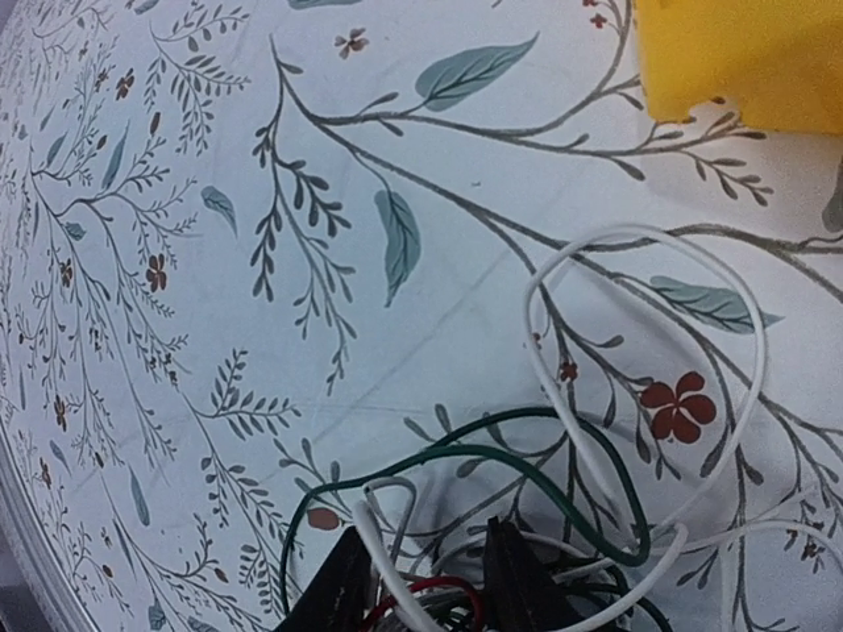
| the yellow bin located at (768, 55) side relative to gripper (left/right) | right |
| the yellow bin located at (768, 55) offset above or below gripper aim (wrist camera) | up: 9.9 centimeters |
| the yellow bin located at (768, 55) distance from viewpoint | 3.7 centimeters |
